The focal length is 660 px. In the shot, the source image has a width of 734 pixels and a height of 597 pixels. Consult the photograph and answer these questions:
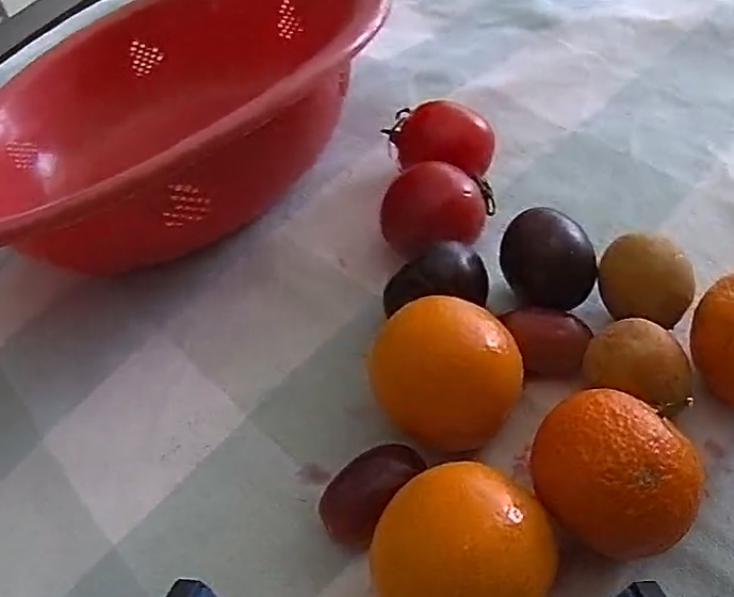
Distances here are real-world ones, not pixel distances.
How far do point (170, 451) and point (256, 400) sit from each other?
28 mm

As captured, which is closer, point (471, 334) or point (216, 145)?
point (471, 334)

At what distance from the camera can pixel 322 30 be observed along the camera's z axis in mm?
270

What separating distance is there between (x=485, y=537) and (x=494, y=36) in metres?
0.253

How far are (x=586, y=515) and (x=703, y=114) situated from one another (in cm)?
18.7

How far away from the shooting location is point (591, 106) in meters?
0.246

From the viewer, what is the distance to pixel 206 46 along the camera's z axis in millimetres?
291

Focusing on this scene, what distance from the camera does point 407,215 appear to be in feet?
0.655

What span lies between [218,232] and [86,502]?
9.7 cm

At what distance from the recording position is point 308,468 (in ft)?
0.533

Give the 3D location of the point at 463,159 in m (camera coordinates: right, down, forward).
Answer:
(0.032, -0.047, 0.217)

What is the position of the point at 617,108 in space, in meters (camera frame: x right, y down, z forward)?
(0.097, -0.079, 0.243)

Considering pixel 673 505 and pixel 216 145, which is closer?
pixel 673 505

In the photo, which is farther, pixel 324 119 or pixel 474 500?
pixel 324 119

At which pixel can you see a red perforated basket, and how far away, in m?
(164, 107), 0.295 m

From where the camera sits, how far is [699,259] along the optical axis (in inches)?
7.28

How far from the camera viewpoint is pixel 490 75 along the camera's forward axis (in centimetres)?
27.3

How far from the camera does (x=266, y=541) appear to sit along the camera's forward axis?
0.496ft
